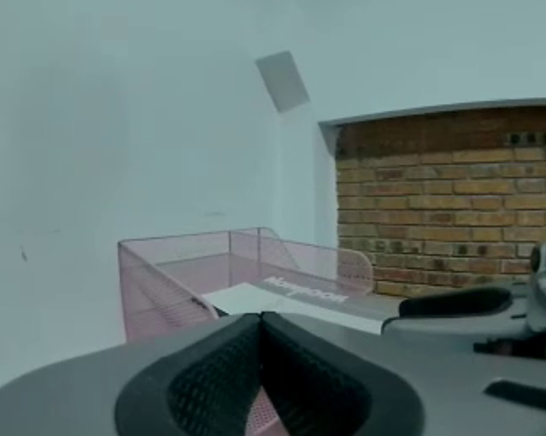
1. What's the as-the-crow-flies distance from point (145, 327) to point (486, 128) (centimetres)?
114
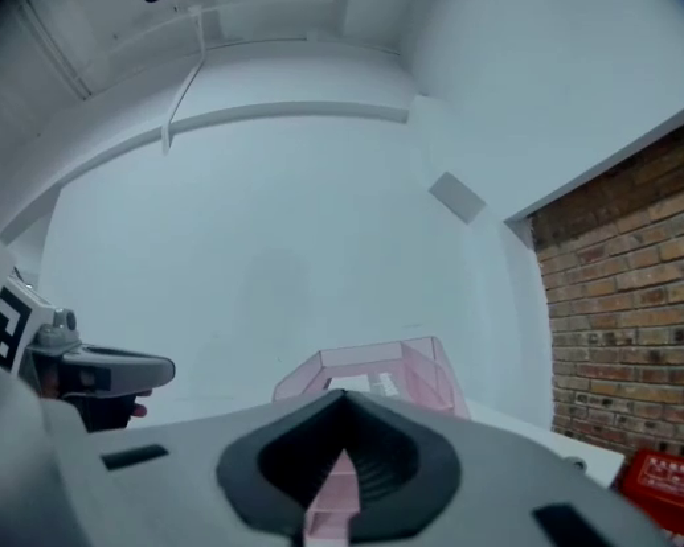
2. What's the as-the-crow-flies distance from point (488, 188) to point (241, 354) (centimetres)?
109
